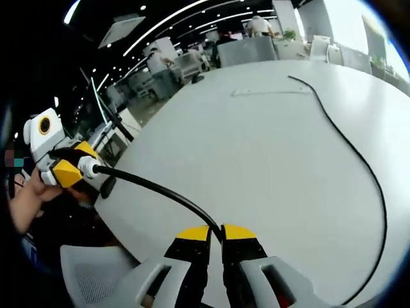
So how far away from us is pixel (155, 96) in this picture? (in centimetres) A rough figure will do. Pixel (155, 96) sits about 371 centimetres away.
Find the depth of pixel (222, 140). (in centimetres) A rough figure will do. About 33 centimetres.
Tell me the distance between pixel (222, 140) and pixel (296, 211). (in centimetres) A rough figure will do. ~23 centimetres
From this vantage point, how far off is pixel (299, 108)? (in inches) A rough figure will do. 12 inches.
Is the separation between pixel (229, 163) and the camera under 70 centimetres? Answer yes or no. yes
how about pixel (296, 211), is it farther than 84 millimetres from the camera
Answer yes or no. yes
